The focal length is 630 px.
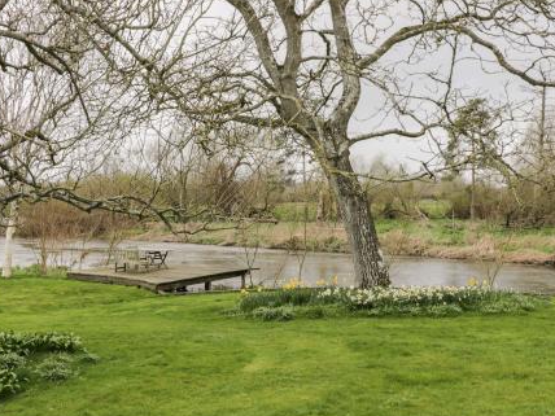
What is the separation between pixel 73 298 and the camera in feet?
55.9

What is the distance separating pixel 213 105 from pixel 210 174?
437 cm

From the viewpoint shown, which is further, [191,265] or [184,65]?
[191,265]

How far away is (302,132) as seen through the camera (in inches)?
283

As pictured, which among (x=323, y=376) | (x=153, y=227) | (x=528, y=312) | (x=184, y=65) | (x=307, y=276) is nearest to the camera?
(x=184, y=65)

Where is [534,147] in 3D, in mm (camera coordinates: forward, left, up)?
(6169, -2422, 575)

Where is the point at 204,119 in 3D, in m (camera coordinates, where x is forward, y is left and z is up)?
(5.79, 0.68, 0.81)

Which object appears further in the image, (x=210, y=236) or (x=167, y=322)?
(x=210, y=236)

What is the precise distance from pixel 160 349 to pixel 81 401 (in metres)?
2.42

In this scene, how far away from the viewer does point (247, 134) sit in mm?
7325

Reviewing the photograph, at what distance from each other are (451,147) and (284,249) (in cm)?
2601

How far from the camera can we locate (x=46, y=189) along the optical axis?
6146 mm

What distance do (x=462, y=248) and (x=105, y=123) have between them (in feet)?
84.3

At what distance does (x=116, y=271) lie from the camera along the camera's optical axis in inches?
821

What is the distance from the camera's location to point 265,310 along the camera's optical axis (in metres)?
12.6

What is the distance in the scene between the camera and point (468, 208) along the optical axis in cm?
3361

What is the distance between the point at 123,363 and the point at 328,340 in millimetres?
3245

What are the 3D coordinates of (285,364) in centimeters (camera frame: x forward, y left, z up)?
(834, -10, -207)

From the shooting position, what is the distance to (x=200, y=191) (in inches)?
427

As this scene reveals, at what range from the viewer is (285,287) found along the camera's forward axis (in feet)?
47.5

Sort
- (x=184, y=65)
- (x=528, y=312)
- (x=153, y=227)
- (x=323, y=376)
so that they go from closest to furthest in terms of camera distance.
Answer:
(x=184, y=65), (x=323, y=376), (x=528, y=312), (x=153, y=227)

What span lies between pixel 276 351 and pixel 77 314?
6.77 m

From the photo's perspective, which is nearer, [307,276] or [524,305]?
[524,305]
